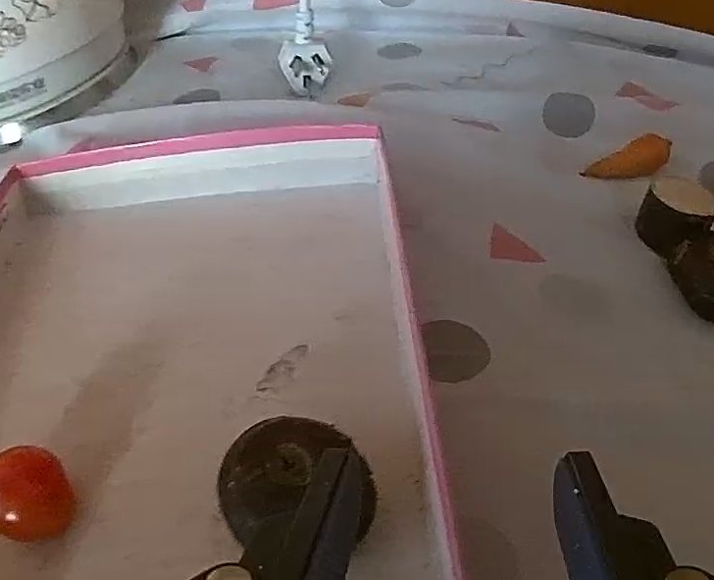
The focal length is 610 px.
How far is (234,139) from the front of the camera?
260 mm

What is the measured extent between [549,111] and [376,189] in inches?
4.70

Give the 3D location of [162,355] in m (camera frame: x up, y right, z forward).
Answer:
(-0.023, -0.070, 0.206)

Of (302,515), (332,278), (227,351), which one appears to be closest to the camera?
(302,515)

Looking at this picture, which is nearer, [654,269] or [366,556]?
[366,556]

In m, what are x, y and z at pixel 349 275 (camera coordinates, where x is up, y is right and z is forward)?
(0.006, -0.003, 0.230)

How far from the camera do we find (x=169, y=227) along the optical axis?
0.26m

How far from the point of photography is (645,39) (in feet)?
1.31

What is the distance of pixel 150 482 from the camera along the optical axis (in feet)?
0.56

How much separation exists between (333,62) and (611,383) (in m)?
0.28

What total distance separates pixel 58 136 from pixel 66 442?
0.686ft

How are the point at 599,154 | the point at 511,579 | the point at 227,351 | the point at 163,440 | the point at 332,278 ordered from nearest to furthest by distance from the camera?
the point at 511,579 < the point at 163,440 < the point at 227,351 < the point at 332,278 < the point at 599,154

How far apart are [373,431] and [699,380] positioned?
122mm

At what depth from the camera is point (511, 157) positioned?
11.36 inches

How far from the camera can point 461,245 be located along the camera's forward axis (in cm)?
24.5

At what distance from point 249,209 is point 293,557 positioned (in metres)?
0.20

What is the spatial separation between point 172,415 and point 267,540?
0.364ft

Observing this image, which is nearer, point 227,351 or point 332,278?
point 227,351

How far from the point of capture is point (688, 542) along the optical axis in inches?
5.89

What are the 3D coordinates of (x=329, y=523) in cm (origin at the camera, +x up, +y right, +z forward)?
(-3.7, -0.5, 9.2)

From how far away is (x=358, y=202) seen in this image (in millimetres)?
259

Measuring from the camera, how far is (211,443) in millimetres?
181

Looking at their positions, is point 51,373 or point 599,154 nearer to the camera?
point 51,373
